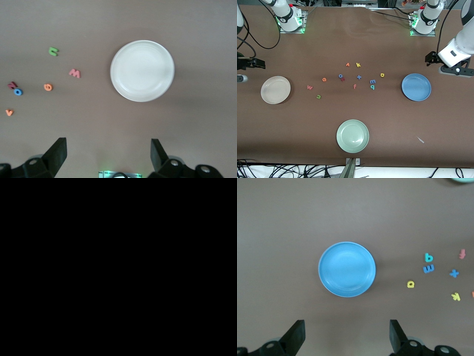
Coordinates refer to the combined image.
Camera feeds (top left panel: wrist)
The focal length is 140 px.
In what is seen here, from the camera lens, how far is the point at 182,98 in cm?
50.6

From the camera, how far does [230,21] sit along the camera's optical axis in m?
0.416

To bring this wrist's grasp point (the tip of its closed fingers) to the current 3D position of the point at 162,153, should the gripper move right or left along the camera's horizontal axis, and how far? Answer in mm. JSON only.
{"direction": "right", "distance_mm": 47}

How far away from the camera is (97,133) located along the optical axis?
1.873 feet

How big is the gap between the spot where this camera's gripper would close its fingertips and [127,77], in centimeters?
33.3

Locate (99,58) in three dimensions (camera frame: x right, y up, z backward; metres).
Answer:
(-0.065, 0.100, -0.465)

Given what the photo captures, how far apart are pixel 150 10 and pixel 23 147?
28.14 inches

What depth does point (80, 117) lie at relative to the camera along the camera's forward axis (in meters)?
0.547

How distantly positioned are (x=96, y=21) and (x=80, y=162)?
575 mm

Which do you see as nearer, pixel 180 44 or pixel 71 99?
pixel 180 44

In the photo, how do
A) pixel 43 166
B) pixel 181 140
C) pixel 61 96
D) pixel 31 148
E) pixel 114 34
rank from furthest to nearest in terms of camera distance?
pixel 31 148 > pixel 181 140 > pixel 61 96 > pixel 114 34 > pixel 43 166

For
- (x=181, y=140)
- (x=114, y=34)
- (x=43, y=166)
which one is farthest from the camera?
(x=181, y=140)

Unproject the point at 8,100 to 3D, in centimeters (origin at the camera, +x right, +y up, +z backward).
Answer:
(-41.5, -4.0, -52.8)

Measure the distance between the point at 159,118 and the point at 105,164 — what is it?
1.043 ft

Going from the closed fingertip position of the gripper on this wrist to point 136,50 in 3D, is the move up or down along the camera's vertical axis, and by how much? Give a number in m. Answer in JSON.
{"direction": "up", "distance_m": 0.182}

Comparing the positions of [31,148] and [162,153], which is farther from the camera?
[31,148]

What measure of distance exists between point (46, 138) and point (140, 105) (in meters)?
0.408

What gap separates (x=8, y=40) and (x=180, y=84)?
578 millimetres

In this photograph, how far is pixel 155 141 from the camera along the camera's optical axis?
138 millimetres

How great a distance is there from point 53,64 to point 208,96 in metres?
0.545

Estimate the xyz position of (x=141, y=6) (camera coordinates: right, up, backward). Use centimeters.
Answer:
(6.3, 23.8, -40.8)

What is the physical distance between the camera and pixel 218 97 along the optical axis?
501mm

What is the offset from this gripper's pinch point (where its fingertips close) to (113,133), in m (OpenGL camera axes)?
(-0.013, -0.117, -0.405)

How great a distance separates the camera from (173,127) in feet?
1.803

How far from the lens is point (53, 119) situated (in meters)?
0.553

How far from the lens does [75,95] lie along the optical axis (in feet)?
1.688

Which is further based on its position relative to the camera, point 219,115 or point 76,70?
point 219,115
